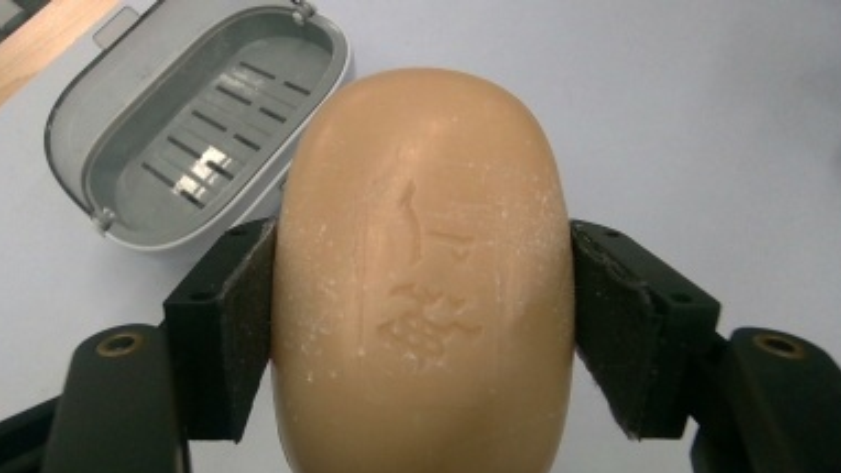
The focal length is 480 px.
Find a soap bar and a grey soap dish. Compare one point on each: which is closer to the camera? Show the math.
Soap bar: at (423, 280), depth ≈ 8.3 cm
Grey soap dish: at (183, 113), depth ≈ 21.8 cm
Compare the depths: 8.3 < 21.8
Closer: soap bar
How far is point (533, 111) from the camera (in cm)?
23.9
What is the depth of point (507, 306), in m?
0.084
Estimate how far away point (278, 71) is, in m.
0.212
